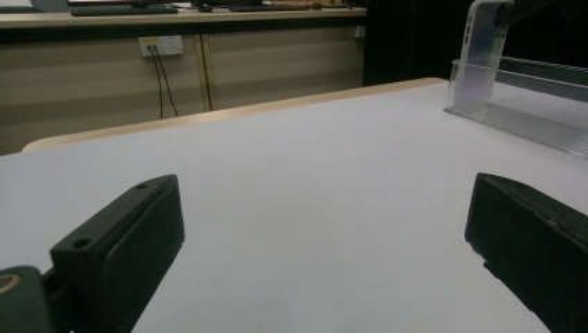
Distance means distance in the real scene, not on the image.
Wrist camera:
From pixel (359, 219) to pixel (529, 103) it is 288 millimetres.
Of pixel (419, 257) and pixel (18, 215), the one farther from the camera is pixel (18, 215).
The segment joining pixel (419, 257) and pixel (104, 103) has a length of 1426 millimetres.
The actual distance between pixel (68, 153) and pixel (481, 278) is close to 407 millimetres.
